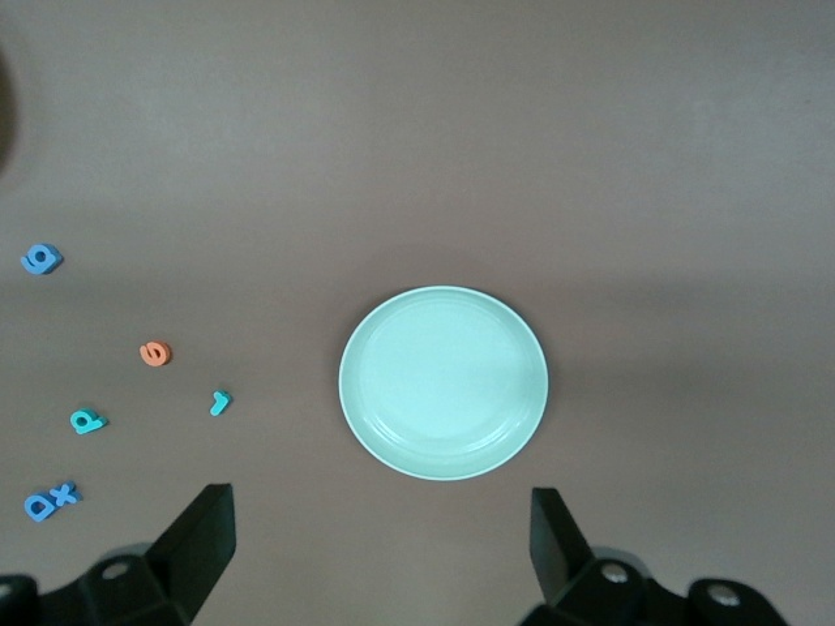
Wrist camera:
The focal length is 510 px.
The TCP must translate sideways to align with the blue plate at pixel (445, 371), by 3.8cm to the right.
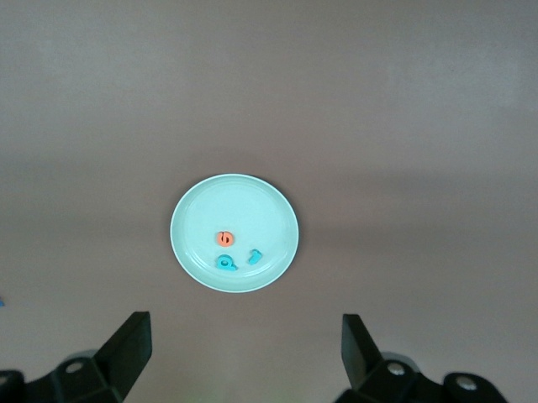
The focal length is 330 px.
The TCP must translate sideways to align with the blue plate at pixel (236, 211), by 4.0cm to the left.
